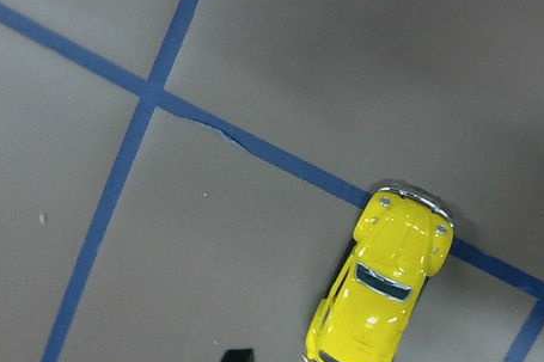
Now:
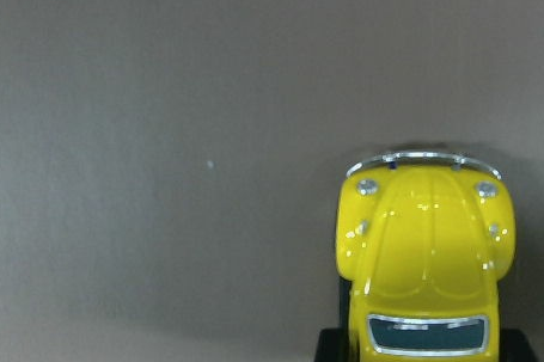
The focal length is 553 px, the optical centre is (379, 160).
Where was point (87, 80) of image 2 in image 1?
[189, 298]
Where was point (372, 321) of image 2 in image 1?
moved
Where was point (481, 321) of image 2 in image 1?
moved
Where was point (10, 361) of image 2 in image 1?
out of view
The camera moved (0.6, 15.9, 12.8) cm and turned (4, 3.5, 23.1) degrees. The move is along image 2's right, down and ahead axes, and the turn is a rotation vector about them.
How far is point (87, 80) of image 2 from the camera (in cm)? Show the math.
In image 1: (189, 298)
Lens distortion: small
With the camera's turn undone = (189, 298) rotated by (-4, -3.5, -23.1) degrees = (227, 416)
Parallax in y = 416 - 80 = 336 px
Pixels from centre = 416 - 160 = 256 px
Depth = (focal length · move down - pixels from centre · move ahead) / parallax = (553 · 15.9 - 256 · 12.8) / 336 = (8792.7 - 3276.8) / 336 = 5515.9 / 336 = 16.4 cm
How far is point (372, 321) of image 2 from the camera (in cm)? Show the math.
In image 1: it moved, so can't triangulate
Depth by eye ≈ 13.7 cm
